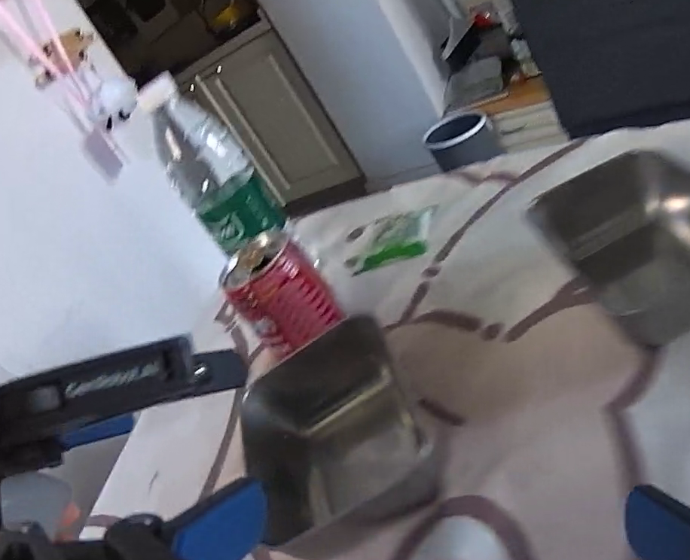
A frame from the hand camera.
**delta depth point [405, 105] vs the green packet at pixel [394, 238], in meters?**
The additional distance from the camera to point [405, 105], beyond the green packet at pixel [394, 238], is 1.629 m.

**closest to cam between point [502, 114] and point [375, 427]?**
Of point [502, 114] and point [375, 427], the lower depth value goes to point [375, 427].

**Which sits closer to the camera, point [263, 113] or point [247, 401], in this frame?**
Out of point [263, 113] and point [247, 401], closest to the camera is point [247, 401].

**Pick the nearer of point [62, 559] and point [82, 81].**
Between point [62, 559] and point [82, 81], the one closer to the camera is point [62, 559].

